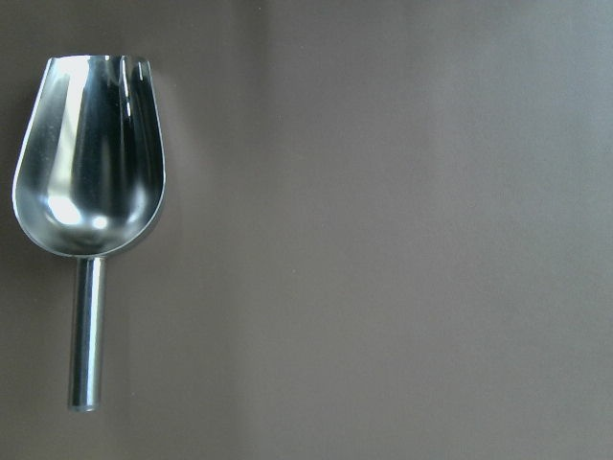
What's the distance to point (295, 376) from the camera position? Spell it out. Thirty-three centimetres
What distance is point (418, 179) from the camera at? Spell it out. Thirty-three centimetres
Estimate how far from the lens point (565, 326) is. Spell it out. Thirty-four centimetres
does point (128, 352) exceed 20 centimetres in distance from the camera Yes
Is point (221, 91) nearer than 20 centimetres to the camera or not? No
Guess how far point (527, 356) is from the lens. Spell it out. Thirty-four centimetres
